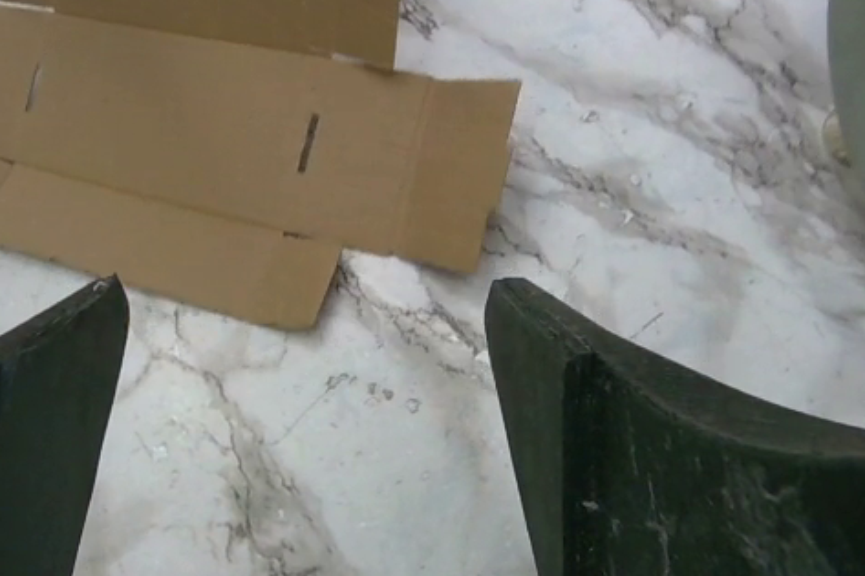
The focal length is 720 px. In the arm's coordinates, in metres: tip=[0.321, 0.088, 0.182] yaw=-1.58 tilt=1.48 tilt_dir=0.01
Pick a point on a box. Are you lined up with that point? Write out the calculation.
Box: pixel (202, 125)
Where the gripper would land if lowered vertically: (415, 477)
Offset right in the picture ≈ -0.095 m
Offset up in the picture ≈ 0.177 m
Picture right, in the arm's axes = (cos(yaw), sin(yaw)) = (cos(-1.58), sin(-1.58)) = (-0.009, -1.000)
Picture up, in the arm's axes = (-sin(yaw), cos(yaw)) = (1.000, -0.009)
Move = offset right × picture right + offset up × picture up = -0.095 × (-0.009, -1.000) + 0.177 × (1.000, -0.009) = (0.178, 0.093) m
Target = tip + move = (0.321, 0.088) + (0.178, 0.093) = (0.499, 0.181) m
Length of the move = √(0.178² + 0.093²) = 0.201 m
Lined up (within 0.02 m)? 0.201 ≥ 0.02, so no
